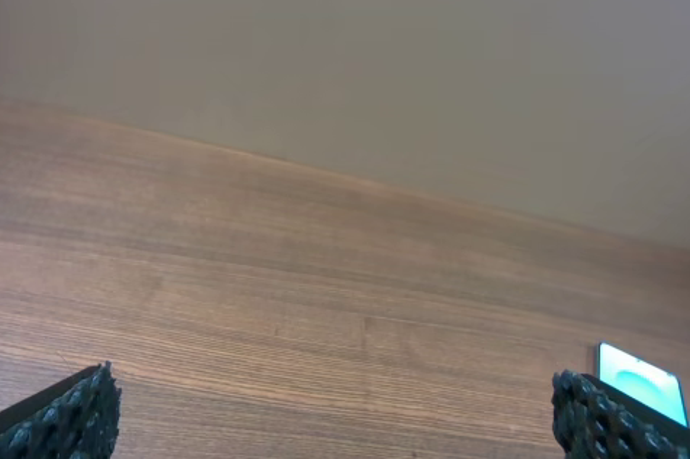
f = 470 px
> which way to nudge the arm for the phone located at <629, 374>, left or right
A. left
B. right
B
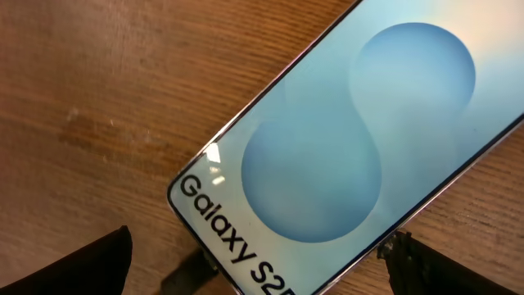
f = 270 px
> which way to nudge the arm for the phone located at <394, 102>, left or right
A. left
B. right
B
